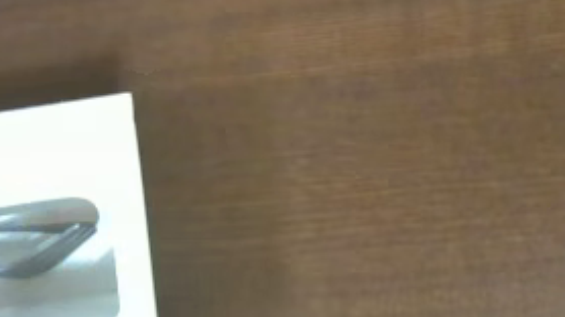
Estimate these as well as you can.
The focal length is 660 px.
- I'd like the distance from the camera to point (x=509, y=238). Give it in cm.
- 35.1cm.
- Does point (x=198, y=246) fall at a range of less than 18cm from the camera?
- No.
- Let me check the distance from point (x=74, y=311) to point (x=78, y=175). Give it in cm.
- 7.8cm.
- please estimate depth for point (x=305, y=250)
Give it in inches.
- 15.0in.
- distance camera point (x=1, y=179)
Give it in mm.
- 422mm.
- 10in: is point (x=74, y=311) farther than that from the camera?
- Yes.
